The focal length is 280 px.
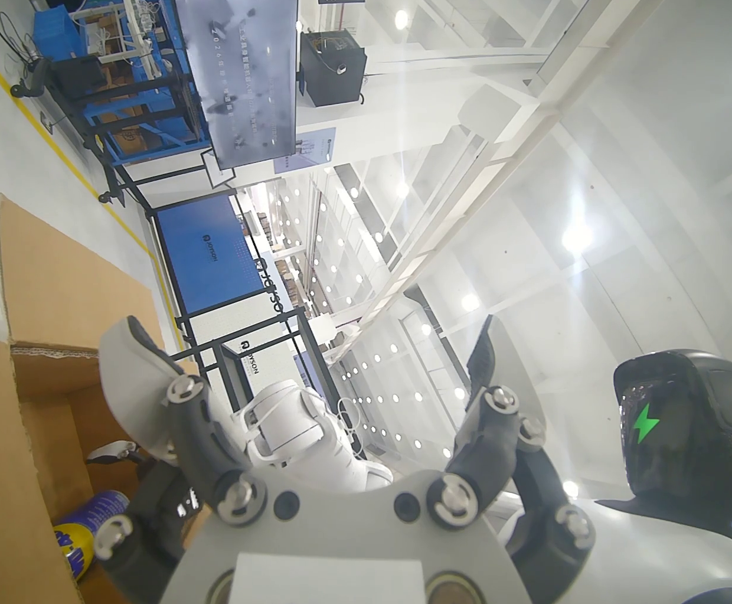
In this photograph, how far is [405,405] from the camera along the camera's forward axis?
261.71 inches

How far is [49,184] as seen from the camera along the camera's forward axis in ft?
4.952

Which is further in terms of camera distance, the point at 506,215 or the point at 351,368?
the point at 351,368

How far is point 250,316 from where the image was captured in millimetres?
3205

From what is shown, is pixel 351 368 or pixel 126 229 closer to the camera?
pixel 126 229

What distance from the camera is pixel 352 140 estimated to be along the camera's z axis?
3702 mm

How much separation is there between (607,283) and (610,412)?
192.0 cm

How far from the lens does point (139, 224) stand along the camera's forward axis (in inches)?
113.75

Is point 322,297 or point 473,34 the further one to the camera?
point 322,297

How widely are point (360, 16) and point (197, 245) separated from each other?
3902mm

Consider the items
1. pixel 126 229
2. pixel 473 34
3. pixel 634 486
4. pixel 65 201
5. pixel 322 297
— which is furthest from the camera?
pixel 322 297

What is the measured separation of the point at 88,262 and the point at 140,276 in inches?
112.11

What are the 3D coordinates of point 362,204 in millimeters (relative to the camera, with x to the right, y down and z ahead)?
(-80, -1953, 5692)

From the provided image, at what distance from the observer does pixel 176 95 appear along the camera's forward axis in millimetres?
2045

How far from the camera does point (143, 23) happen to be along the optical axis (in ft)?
6.416

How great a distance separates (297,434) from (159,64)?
3.397m

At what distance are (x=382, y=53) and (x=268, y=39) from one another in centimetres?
201.7

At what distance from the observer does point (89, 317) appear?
266 millimetres

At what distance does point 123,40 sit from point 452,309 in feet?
18.893

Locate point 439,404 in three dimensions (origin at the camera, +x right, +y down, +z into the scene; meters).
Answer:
(1.586, 2.218, 6.128)

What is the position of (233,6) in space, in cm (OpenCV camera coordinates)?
(-82.6, -186.3, 161.3)

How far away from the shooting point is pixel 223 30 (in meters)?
1.701

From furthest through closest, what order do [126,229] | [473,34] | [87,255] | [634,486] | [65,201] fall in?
1. [473,34]
2. [126,229]
3. [65,201]
4. [634,486]
5. [87,255]
